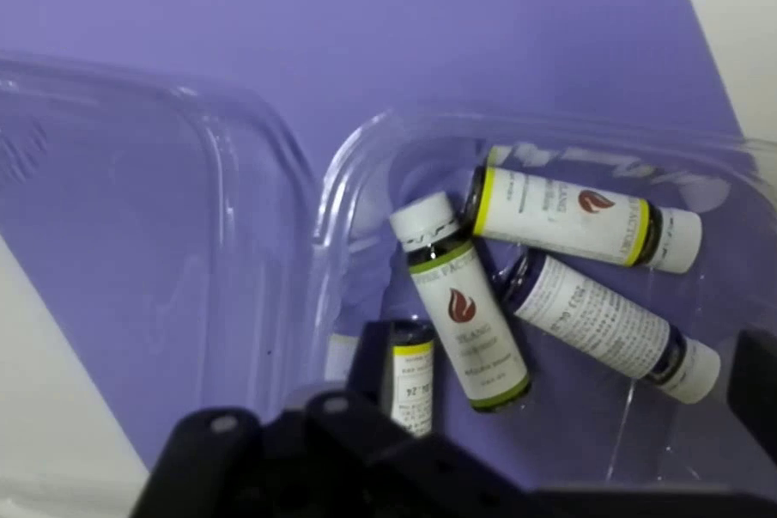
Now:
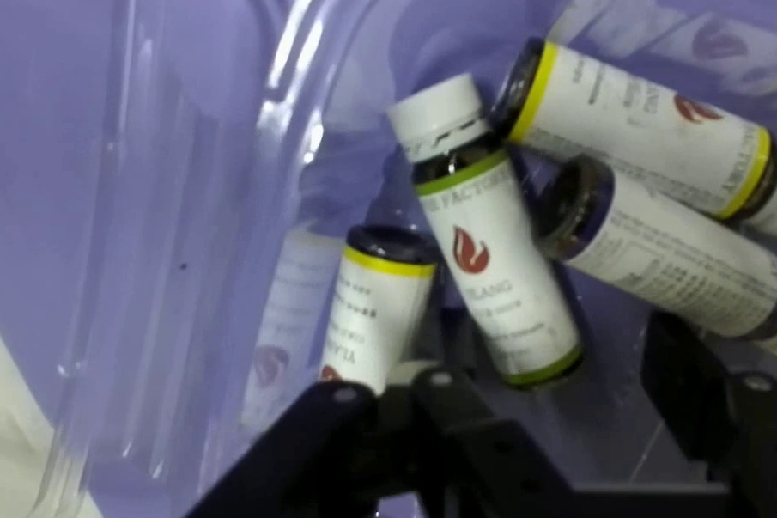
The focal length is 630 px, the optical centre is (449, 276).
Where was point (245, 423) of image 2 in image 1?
hidden
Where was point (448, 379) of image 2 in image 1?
on the gripper
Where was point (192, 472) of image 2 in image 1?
hidden
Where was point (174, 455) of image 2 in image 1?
hidden
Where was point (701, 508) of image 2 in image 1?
on the gripper
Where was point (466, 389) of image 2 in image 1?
on the gripper
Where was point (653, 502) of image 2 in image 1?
on the gripper
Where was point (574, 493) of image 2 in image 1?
on the gripper
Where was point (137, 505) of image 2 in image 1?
out of view
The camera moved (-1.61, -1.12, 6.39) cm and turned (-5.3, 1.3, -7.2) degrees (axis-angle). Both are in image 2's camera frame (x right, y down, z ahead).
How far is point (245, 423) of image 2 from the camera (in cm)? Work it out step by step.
In image 1: hidden, so can't triangulate
Depth by eye ≈ 19.5 cm
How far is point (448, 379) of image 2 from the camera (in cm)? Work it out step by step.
In image 1: it moves with the camera, so can't triangulate
Depth by eye ≈ 12.4 cm
